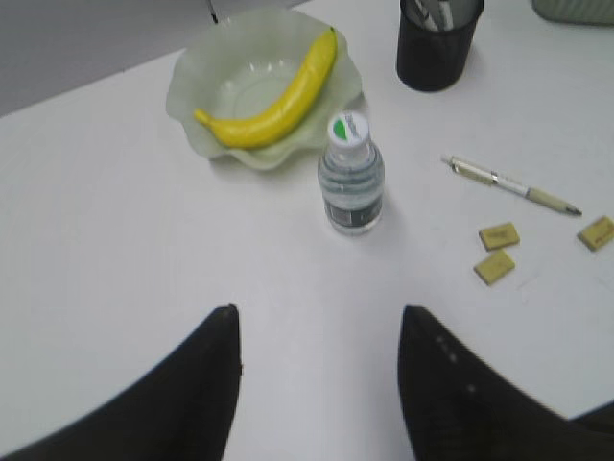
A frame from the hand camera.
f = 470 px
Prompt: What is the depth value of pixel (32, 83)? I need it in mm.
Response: 583

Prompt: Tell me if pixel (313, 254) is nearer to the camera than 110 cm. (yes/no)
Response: yes

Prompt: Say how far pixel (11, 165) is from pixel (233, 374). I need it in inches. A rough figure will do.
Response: 23

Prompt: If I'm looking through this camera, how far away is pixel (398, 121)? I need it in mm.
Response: 538

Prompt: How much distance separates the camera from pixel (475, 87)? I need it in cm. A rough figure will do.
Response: 54

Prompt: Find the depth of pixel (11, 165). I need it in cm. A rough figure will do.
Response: 58

